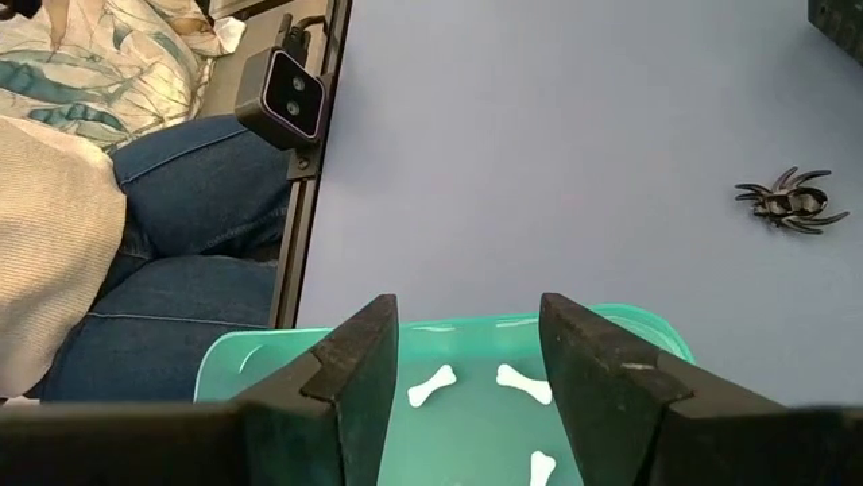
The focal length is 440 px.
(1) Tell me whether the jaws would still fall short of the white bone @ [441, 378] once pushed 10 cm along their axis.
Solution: No
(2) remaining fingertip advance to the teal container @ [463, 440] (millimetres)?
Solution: 58 mm.
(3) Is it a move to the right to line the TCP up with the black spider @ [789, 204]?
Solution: Yes
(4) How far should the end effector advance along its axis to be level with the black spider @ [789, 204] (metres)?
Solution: About 0.068 m.
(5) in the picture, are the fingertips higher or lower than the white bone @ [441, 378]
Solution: Higher.
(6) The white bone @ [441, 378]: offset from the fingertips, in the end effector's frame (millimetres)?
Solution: 5 mm left / 79 mm down / 78 mm forward.
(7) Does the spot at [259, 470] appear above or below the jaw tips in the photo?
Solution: Below.
